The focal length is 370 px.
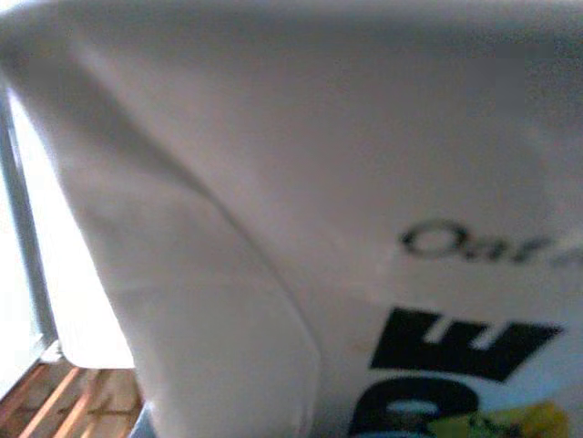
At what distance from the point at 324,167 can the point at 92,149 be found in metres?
0.039

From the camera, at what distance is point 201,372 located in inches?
4.16

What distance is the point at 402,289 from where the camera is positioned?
7.8cm

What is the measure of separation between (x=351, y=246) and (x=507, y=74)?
0.135ft

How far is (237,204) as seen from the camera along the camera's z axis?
6.4 centimetres

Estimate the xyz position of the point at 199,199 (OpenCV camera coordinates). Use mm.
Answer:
(-16, -3, 64)

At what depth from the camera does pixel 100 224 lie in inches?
2.71

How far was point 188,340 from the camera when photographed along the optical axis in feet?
0.330

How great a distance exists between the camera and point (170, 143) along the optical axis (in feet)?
0.195

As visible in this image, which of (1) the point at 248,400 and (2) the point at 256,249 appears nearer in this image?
(2) the point at 256,249

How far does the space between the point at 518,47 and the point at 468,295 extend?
4.5 centimetres

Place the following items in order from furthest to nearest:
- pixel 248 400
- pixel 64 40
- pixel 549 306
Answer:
1. pixel 248 400
2. pixel 549 306
3. pixel 64 40

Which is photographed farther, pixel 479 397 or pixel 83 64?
pixel 479 397

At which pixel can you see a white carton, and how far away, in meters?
(300, 227), 0.072 meters

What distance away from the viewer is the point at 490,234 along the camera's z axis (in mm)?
63

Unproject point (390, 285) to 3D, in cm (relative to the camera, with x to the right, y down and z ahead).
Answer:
(2.0, 1.4, 7.9)

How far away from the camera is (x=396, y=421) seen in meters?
0.102

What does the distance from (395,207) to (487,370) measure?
44 mm
